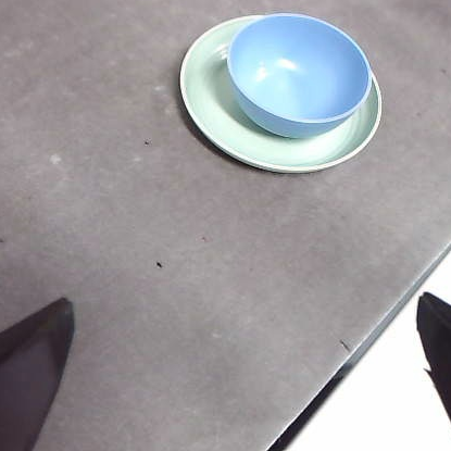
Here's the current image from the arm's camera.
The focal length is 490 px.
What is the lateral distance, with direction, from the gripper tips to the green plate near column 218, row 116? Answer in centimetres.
left 2.8 centimetres
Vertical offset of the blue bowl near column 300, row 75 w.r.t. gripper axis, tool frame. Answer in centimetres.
up 0.4 centimetres
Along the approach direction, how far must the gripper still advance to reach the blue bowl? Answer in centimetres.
roughly 41.8 centimetres
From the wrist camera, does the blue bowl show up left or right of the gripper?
right
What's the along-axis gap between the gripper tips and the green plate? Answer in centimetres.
roughly 36.5 centimetres
